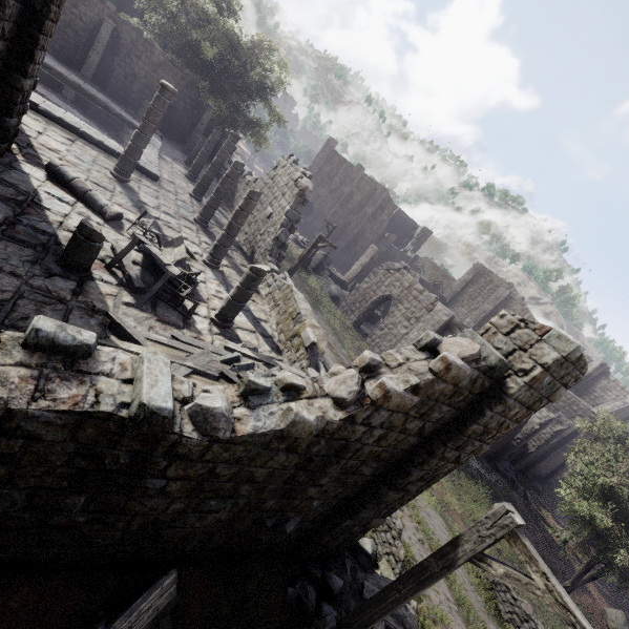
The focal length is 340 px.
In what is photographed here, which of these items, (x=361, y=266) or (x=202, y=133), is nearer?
(x=202, y=133)

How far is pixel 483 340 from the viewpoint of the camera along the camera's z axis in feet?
18.8

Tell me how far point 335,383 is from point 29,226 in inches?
317

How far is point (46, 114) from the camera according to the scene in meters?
13.0

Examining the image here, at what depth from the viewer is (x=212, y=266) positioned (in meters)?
12.7

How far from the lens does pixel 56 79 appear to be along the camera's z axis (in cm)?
1848

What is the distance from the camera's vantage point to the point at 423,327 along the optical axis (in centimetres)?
2155

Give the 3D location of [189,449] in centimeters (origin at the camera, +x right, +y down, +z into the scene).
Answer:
(-149, 161, 405)

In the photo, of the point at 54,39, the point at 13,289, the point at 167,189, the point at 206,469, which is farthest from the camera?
the point at 54,39

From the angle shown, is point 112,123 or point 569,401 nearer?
point 112,123

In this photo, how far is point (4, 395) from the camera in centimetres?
292

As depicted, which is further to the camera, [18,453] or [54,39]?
[54,39]

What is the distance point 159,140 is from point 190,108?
653cm

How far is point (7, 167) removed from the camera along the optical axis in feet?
29.3

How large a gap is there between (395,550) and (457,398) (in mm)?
6094

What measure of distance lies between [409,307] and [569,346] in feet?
59.6

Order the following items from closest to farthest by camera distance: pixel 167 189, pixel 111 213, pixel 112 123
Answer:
pixel 111 213
pixel 167 189
pixel 112 123

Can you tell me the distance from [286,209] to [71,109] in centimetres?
1239

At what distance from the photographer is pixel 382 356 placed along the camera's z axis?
5393 mm

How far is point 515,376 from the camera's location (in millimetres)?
5759

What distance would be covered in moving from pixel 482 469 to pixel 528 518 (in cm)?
394

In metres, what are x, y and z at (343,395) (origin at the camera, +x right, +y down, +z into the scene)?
(0.43, 1.17, 4.88)

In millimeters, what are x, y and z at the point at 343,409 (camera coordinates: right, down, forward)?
(431, 1369, 4894)
